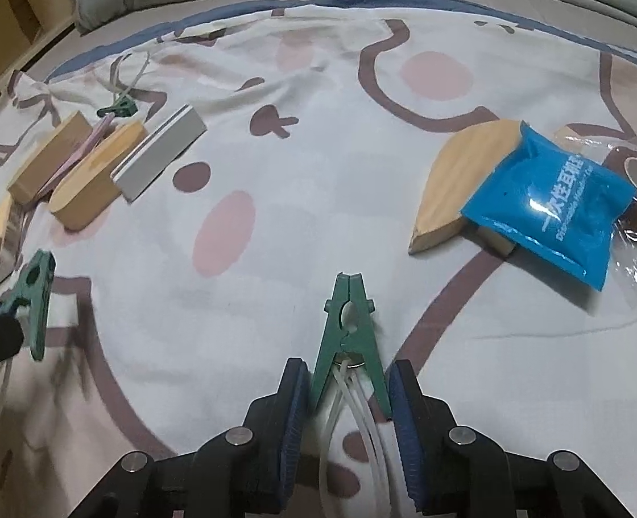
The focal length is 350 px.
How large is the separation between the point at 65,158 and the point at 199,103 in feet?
0.406

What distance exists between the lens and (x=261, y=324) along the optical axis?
137 mm

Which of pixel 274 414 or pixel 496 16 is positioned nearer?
pixel 274 414

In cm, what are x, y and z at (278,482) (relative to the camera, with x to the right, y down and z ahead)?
(-1.0, 4.9, 6.6)

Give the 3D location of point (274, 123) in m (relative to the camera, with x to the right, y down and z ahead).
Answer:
(-0.027, -0.080, 0.196)

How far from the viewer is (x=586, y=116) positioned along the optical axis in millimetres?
170

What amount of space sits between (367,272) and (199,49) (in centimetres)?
24.7

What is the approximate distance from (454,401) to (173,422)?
108 mm

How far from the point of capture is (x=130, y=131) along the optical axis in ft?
0.659

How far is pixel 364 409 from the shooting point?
0.115 m

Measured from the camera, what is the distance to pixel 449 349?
12.0cm

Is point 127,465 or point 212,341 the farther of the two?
point 212,341

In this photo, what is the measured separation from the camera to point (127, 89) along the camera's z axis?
263 millimetres

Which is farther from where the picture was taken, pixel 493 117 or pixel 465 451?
pixel 493 117

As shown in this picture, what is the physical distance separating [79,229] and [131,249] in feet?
0.217

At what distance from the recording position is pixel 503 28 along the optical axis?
18.6 cm

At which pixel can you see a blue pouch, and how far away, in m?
[546,214], 0.117 m

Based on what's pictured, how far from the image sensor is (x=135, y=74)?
26.9 centimetres
